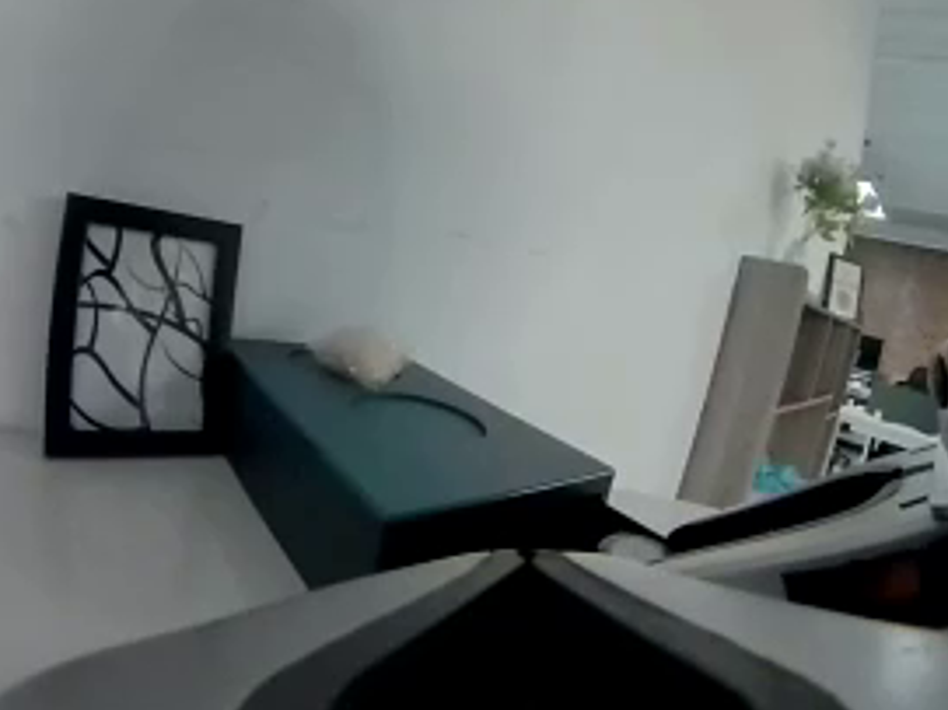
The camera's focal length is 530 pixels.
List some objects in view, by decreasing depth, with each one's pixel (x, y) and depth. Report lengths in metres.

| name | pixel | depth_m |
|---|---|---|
| small picture frame | [844, 278] | 1.453 |
| green potted plant | [827, 187] | 0.926 |
| grey cabinet | [778, 386] | 0.879 |
| small picture frame | [141, 313] | 0.282 |
| dark teal box | [351, 480] | 0.201 |

